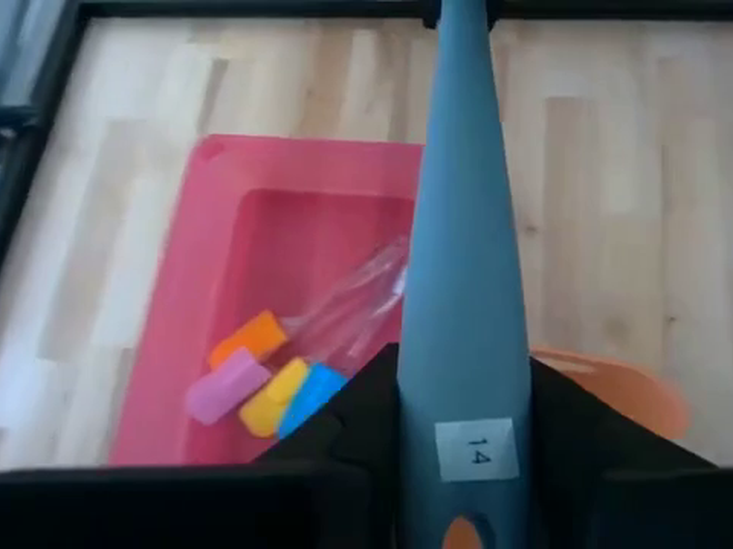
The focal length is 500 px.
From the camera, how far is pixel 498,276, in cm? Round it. 8
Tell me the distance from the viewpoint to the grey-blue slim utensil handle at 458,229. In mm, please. 89
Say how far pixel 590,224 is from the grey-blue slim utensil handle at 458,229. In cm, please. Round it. 32
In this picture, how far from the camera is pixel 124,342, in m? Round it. 0.41
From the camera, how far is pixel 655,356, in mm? 334
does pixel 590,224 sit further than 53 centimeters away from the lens No
